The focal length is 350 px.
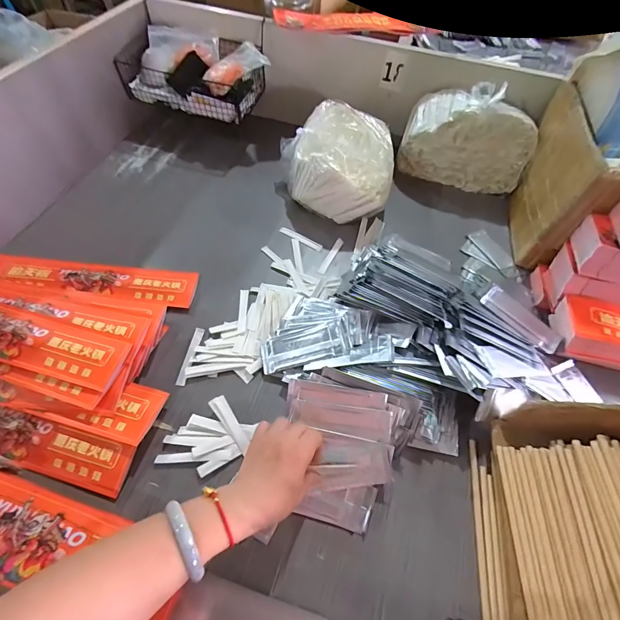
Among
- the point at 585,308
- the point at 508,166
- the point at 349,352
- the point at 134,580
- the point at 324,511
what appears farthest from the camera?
the point at 508,166

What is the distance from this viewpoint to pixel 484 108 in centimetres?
65.6

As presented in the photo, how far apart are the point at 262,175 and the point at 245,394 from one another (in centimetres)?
49.1

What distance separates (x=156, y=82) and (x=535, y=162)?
776mm

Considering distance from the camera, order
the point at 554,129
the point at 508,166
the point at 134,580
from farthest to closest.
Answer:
the point at 508,166 > the point at 554,129 > the point at 134,580

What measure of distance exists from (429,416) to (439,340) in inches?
4.03

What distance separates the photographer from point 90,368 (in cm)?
44.5

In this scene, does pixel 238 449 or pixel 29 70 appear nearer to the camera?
pixel 238 449

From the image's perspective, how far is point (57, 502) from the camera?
370 mm

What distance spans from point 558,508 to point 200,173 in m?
0.798

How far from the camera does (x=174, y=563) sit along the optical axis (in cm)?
28.8

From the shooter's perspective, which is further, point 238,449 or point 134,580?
point 238,449

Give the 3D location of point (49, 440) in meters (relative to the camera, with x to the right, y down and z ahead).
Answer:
(-0.319, 0.160, 0.426)

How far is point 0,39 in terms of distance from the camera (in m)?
0.671

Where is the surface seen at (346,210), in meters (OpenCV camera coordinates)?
(0.066, -0.181, 0.634)

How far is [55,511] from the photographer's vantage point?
361 mm

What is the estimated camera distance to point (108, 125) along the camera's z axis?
73.8 centimetres

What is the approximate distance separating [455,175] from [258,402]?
0.632 m

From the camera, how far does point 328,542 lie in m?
0.402

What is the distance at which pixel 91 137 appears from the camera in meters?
0.719

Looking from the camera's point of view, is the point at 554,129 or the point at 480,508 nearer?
the point at 480,508

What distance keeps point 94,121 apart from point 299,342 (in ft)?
2.096

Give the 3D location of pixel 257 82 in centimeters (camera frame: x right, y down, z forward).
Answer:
(-11.8, -50.5, 77.4)
